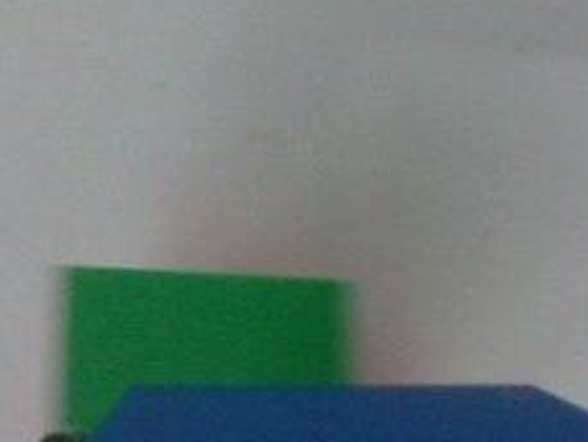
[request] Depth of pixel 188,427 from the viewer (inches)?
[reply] Around 5.4in.
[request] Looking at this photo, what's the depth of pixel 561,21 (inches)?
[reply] Around 12.7in.
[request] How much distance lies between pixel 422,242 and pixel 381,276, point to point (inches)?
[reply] Around 0.6in.
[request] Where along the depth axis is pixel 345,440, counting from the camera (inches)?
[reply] Around 4.9in.
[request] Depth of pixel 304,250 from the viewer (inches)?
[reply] Around 12.3in.
